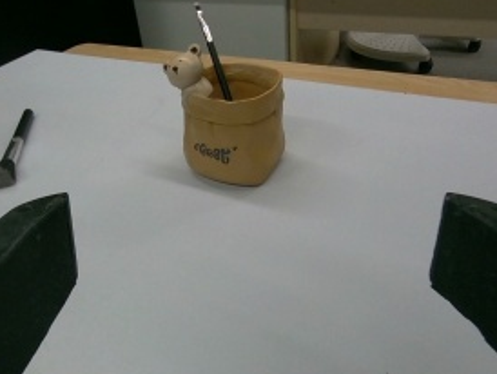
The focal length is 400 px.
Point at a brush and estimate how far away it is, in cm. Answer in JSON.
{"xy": [2, 173], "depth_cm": 35.6}
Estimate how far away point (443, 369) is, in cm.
18.8
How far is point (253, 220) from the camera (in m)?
0.285
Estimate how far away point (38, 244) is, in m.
0.076
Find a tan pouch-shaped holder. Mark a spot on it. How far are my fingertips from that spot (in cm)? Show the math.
Where the fingertips would meet: at (248, 206), depth ≈ 11.2 cm
Tan pouch-shaped holder: at (234, 131), depth ≈ 28.5 cm
Forward = object depth - fingertip depth = 28.5 - 11.2 = 17.3 cm
Right of the fingertips ≈ 0.4 cm
Down from the fingertips ≈ -4.4 cm
Straight-line distance = √(forward² + right² + down²) = √(17.3² + 0.4² + (-4.4)²) = 17.9 cm
